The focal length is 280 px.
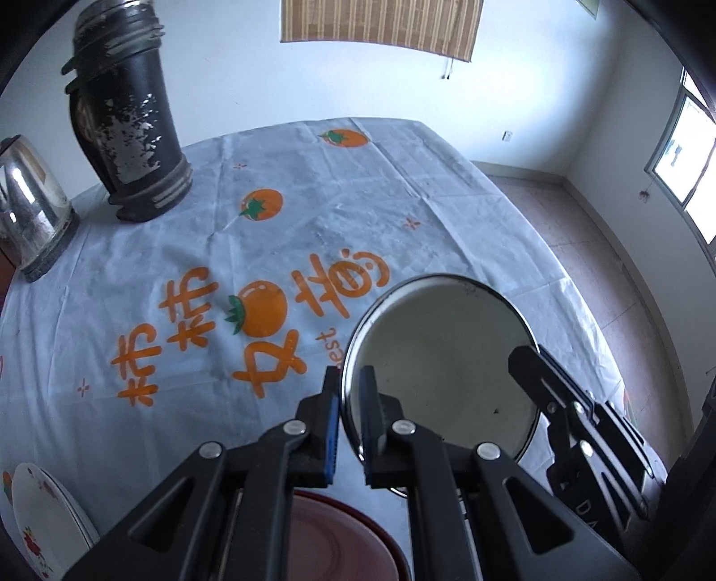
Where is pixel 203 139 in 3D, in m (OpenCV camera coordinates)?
(-0.860, -0.982, 1.223)

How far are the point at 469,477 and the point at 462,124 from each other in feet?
7.24

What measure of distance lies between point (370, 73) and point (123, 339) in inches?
67.88

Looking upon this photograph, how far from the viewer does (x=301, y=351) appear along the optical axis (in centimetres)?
21.5

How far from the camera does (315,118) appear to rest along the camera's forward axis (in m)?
1.35

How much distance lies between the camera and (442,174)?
38.2 centimetres

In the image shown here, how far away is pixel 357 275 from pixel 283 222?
109 mm

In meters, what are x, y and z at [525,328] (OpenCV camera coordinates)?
(0.094, 0.012, 0.124)

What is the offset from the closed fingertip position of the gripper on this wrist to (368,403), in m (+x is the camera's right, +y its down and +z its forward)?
(0.007, 0.000, -0.038)

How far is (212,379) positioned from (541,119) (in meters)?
2.82

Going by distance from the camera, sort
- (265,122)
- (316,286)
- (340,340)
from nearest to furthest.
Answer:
(340,340) → (316,286) → (265,122)

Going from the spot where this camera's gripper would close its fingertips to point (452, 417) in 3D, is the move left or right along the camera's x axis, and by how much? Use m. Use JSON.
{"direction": "right", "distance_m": 0.057}

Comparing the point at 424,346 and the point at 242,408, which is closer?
the point at 424,346

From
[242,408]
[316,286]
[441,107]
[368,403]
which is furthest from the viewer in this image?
[441,107]

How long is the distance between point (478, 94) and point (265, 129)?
1836 mm

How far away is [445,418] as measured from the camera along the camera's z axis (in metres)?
0.13

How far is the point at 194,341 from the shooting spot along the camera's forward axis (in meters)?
0.21

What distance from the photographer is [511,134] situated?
1692 mm

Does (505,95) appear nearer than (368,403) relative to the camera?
No

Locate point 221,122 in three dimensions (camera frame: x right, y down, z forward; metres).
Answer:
(-0.737, -1.053, 1.179)

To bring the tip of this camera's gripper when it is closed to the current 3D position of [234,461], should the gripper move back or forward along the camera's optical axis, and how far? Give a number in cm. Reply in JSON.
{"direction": "back", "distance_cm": 6.2}

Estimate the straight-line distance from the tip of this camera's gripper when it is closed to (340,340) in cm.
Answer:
9.4

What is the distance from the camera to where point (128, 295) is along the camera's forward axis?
225 mm

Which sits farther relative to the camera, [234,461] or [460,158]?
[460,158]

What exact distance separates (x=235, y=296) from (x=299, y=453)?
19.3 cm

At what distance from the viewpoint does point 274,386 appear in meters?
0.20

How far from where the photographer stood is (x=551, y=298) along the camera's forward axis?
0.883ft
